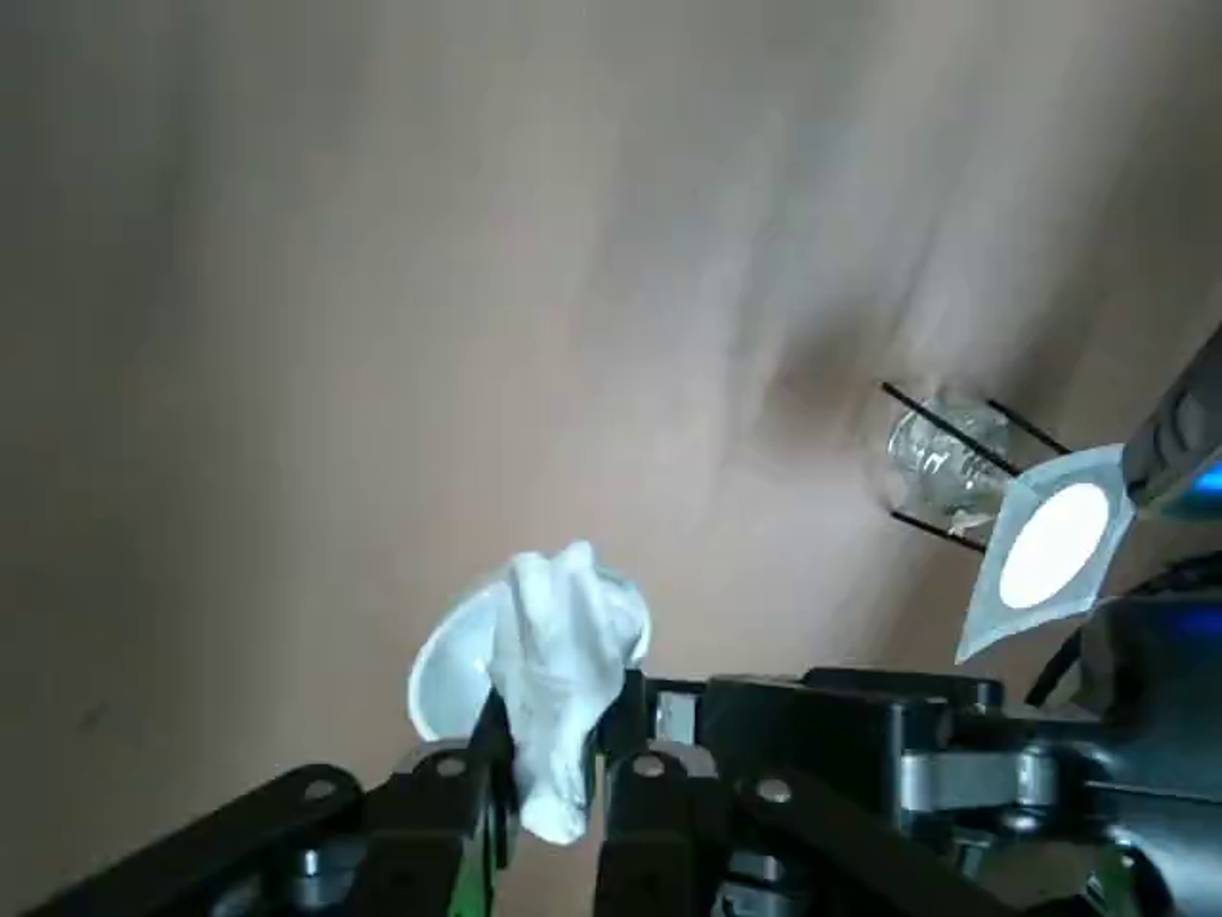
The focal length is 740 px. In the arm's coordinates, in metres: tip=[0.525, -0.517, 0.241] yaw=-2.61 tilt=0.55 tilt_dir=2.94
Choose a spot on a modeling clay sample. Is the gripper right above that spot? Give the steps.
Modeling clay sample: at (556, 673)
Where the gripper would land: (392, 363)
Offset right in the image ≈ -0.007 m, ignoring height (the point only appears right of the landing spot because of the viewpoint)
Offset up in the image ≈ 0.023 m, ignoring height (the point only appears below the landing spot because of the viewpoint)
Image right, in the arm's axes = (cos(yaw), sin(yaw)) = (cos(-2.61), sin(-2.61)) = (-0.862, -0.507)
Image up, in the arm's axes = (-sin(yaw), cos(yaw)) = (0.507, -0.862)
Move = offset right × image right + offset up × image up = -0.007 × (-0.862, -0.507) + 0.023 × (0.507, -0.862) = (0.018, -0.016) m
Goal = tip + move = (0.525, -0.517) + (0.018, -0.016) = (0.543, -0.533) m
Length of the move = √(0.018² + (-0.016)²) = 0.024 m
Lined up (within 0.02 m)? 0.024 ≥ 0.02, so no
